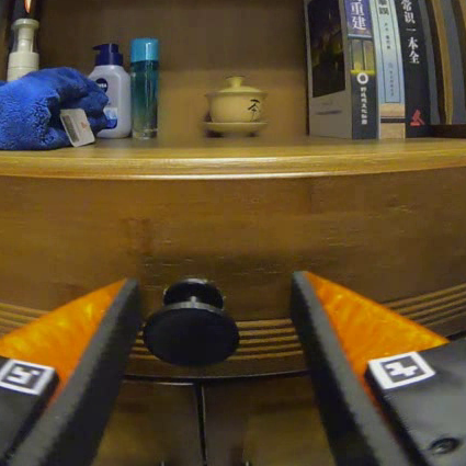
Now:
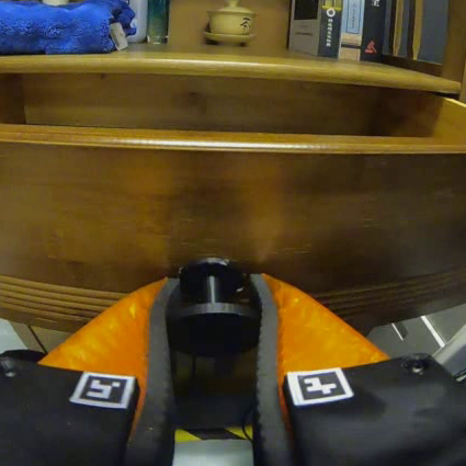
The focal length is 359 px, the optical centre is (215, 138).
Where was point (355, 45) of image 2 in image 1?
[398, 118]
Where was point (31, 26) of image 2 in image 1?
out of view
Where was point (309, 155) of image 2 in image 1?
moved
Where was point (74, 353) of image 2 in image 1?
on the gripper
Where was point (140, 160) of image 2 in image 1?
moved
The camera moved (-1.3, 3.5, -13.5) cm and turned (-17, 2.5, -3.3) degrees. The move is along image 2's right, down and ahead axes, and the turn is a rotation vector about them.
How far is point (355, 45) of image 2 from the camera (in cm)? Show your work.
In image 1: (398, 118)
Lens distortion: too large to triangulate
Estimated depth ~ 48.8 cm
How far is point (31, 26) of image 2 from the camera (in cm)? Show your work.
In image 1: out of view, so can't triangulate
Estimated depth ~ 31.7 cm
